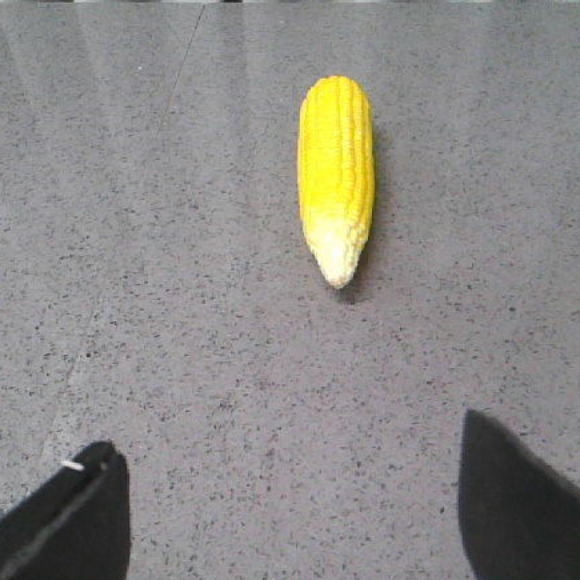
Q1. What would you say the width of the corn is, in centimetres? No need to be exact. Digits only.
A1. 4

